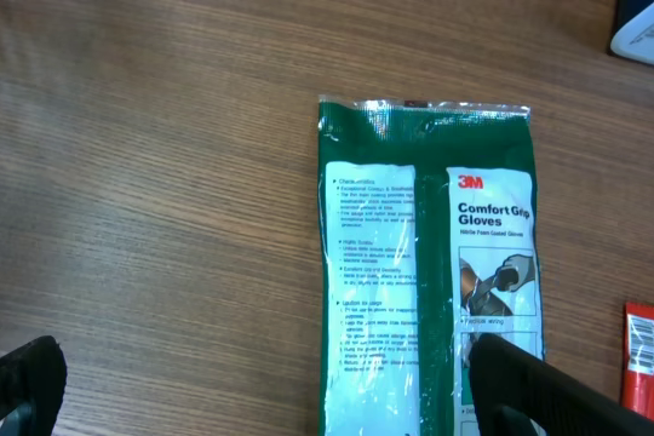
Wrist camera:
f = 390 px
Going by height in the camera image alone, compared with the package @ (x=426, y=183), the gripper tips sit lower.
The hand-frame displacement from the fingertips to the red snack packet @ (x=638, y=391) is 0.217 m right, 0.119 m down and 0.091 m forward.
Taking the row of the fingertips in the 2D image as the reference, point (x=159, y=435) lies below it.
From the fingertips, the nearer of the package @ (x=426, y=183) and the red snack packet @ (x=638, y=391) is the package.
